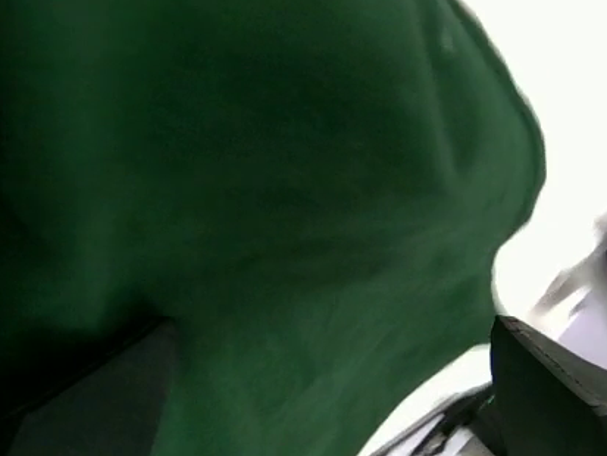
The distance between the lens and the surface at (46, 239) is 3.8 inches.
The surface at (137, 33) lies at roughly 3.5 inches from the camera.
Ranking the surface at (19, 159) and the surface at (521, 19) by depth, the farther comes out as the surface at (521, 19).
